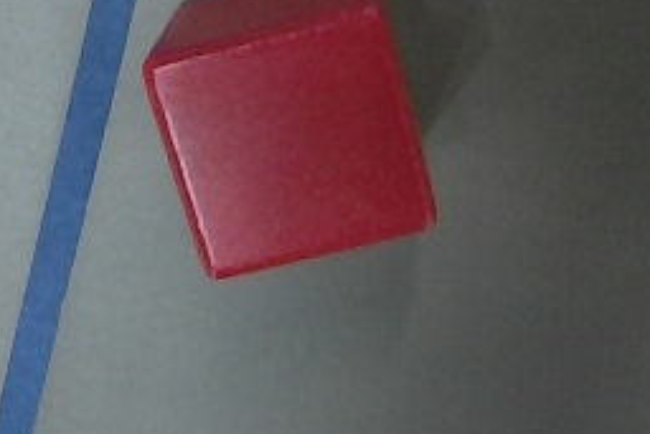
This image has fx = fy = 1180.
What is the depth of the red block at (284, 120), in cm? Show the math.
Physical span ≈ 4.8 cm
Edge pixels: (168, 151), (404, 90)
Span in pixels = √((404 − 168)² + (151 − 90)²) = 244 px
Distance = focal length × physical span / span in pixels = 1180 × 4.8 / 244 = 23.2 cm
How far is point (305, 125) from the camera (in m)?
0.229
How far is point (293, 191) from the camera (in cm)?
23.3
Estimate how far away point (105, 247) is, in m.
0.292
